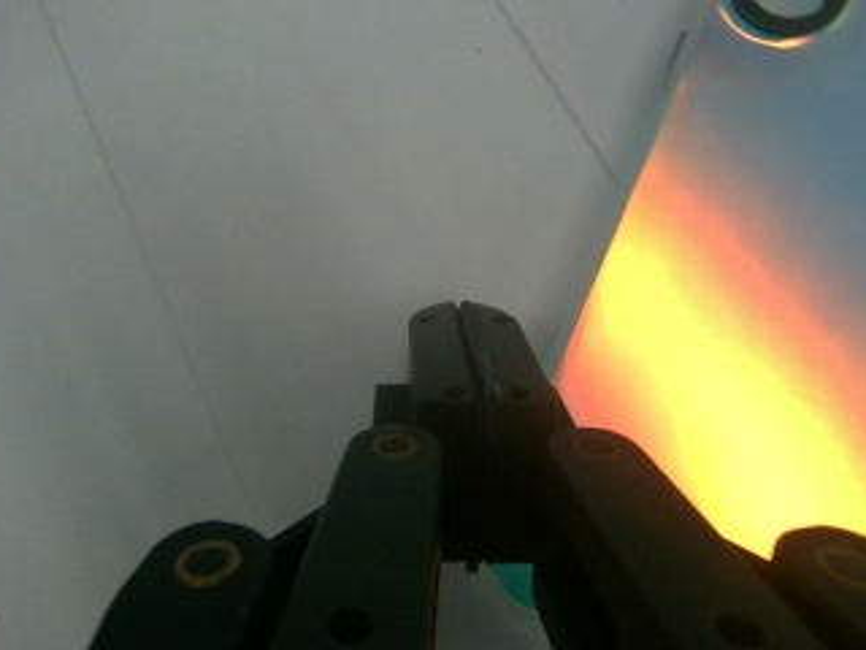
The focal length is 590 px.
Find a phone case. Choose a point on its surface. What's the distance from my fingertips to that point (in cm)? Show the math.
Where the fingertips would meet: pixel (451, 358), depth ≈ 11.2 cm
Phone case: pixel (807, 245), depth ≈ 10.7 cm
Ahead = object depth - fingertip depth = 10.7 - 11.2 = -0.5 cm
Right of the fingertips ≈ 6.5 cm
Down from the fingertips ≈ -2.1 cm
Straight-line distance = √(ahead² + right² + down²) = √((-0.5)² + 6.5² + (-2.1)²) = 6.8 cm
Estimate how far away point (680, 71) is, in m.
0.12
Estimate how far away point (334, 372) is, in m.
0.12
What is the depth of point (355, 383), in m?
0.11
